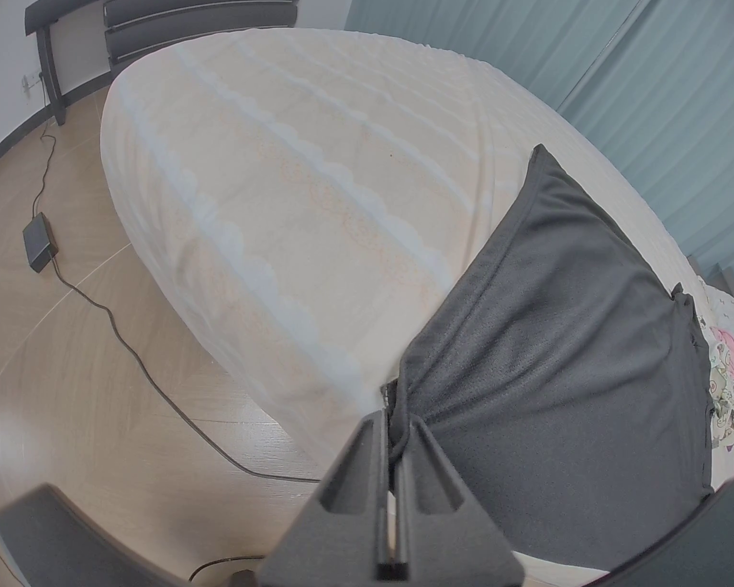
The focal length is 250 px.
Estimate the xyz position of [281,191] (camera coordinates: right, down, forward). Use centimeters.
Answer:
(-5.1, -5.9, 13.5)

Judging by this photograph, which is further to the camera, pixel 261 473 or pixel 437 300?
pixel 261 473

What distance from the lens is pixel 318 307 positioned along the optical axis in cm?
11.6

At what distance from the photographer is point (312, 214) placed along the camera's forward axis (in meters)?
0.13

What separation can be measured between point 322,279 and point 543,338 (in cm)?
13.3

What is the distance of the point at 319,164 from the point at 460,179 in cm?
11.5

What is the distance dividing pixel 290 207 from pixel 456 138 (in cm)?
20.1

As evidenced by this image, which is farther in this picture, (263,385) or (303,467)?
(303,467)

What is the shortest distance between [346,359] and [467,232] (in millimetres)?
115

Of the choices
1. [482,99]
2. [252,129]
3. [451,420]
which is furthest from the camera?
[482,99]

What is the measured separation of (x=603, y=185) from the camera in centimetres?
38.8

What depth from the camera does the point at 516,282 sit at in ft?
0.46

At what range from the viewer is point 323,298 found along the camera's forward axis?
0.12 meters

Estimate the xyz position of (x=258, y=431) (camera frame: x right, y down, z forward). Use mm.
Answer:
(-207, 258, 415)

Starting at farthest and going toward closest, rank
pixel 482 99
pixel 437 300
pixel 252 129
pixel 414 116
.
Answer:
pixel 482 99
pixel 414 116
pixel 252 129
pixel 437 300

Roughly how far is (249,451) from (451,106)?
65.5cm

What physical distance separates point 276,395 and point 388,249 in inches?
4.19

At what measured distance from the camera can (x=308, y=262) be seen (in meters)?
0.12

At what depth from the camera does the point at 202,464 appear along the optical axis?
36.4 cm

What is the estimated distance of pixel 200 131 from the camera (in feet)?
0.47

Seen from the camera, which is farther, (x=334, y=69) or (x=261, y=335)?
(x=334, y=69)

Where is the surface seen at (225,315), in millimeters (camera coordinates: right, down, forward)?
(-79, 13, 130)

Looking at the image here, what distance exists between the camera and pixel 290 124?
165 millimetres
